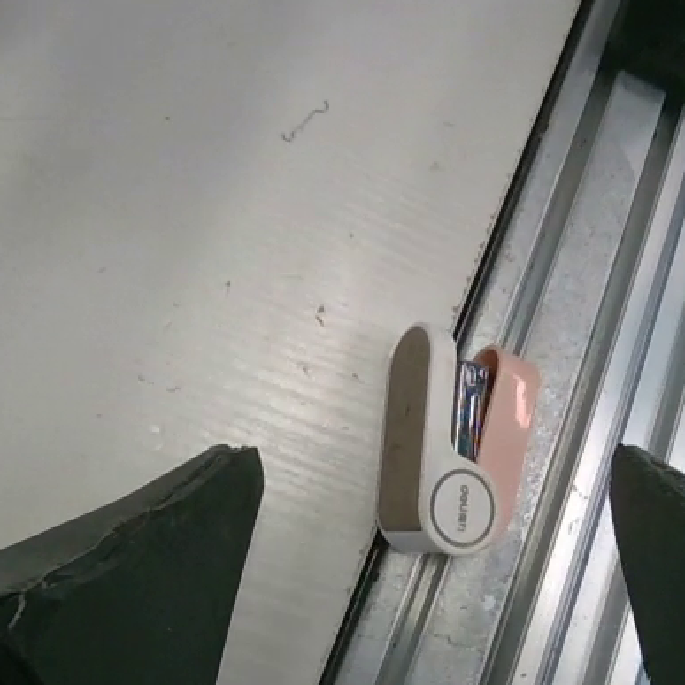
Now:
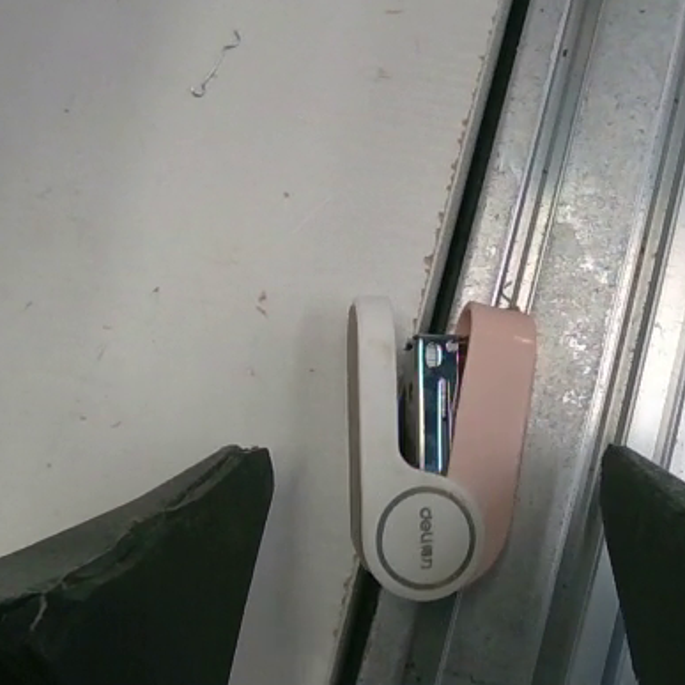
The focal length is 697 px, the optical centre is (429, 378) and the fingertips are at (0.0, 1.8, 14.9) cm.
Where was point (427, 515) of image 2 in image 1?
[465, 491]
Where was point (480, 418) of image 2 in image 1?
[499, 428]
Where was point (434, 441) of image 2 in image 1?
[466, 439]
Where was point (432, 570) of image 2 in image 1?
[465, 533]
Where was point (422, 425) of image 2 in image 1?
[458, 425]
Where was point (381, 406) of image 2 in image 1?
[442, 405]
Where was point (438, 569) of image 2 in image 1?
[469, 532]
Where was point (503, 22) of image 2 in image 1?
[520, 156]
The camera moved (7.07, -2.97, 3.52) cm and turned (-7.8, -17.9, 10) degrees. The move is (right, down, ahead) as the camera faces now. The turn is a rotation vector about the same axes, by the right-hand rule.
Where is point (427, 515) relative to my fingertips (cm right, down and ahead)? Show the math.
Match in image 1: (465, 491)
Lens distortion: small
Without the rotation = (465, 491) rotated by (7.8, 17.9, -10) degrees = (704, 371)
Shift in x = 704 - 427 = 277 px
Pixels from centre = 704 - 429 = 275 px
Depth = (focal length · move right - pixels from centre · move ahead) / shift = (697 · 7.07 - 275 · 3.52) / 277 = (4927.79 - 968) / 277 = 3959.79 / 277 = 14.3 cm
Right of the camera = (x - centre x) · depth / focal length = (427 - 429) · 14.3 / 697 = 0.0 cm
Down from the camera = (y - centre y) · depth / focal length = (515 - 378) · 14.3 / 697 = 2.8 cm
Offset = (right, down, depth) - fingertips = (0.0, 2.8, 14.3) - (0.0, 1.8, 14.9) = (0.0, 1.0, -0.6) cm
If I closed now, would that point be between the fingertips? yes
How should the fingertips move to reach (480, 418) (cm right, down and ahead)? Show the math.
Match in image 1: (499, 428)
Lens distortion: small
Without the rotation = (499, 428) rotated by (7.8, 17.9, -10) degrees = (733, 298)
Shift in x = 733 - 480 = 253 px
Pixels from centre = 733 - 429 = 304 px
Depth = (focal length · move right - pixels from centre · move ahead) / shift = (697 · 7.07 - 304 · 3.52) / 253 = (4927.79 - 1070.08) / 253 = 3857.71 / 253 = 15.2 cm
Right of the camera = (x - centre x) · depth / focal length = (480 - 429) · 15.2 / 697 = 1.1 cm
Down from the camera = (y - centre y) · depth / focal length = (418 - 378) · 15.2 / 697 = 0.9 cm
Offset = (right, down, depth) - fingertips = (1.1, 0.9, 15.2) - (0.0, 1.8, 14.9) = (1.1, -0.9, 0.3) cm
If I closed now, would that point be between the fingertips? maybe
